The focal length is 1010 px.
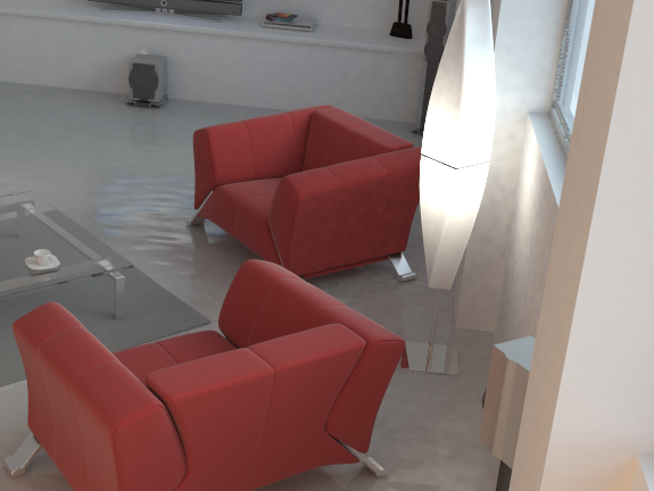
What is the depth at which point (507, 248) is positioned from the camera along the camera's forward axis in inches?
199

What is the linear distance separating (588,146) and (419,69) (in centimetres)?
648

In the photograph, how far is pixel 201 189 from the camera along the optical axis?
6.01 metres

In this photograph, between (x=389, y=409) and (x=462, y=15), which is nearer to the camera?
(x=462, y=15)

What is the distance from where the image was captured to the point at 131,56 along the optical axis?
8.71 m

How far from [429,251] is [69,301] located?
1896mm

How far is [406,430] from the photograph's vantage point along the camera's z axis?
4401 millimetres

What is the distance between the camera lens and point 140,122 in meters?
8.14

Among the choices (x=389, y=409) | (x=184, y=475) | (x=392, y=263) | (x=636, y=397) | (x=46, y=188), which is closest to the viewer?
(x=636, y=397)

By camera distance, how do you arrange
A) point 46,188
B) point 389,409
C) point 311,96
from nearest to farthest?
point 389,409
point 46,188
point 311,96

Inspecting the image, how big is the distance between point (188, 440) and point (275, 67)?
5.73m

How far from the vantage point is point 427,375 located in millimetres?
4834

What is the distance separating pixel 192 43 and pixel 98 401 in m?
5.85

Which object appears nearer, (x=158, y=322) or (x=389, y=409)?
(x=389, y=409)

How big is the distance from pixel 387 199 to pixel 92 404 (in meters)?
2.69

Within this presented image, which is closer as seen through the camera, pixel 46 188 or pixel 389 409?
pixel 389 409

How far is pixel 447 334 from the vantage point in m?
5.23

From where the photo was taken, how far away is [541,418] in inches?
93.9

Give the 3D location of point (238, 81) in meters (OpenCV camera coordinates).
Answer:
(-0.76, -1.41, 8.71)

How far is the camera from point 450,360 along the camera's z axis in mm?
4965

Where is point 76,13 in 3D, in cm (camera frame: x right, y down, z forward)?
(-212, -198, 865)

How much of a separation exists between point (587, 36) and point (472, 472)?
1.86 metres

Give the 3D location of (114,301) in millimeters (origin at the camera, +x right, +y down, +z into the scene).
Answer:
(-1064, 282, 5089)
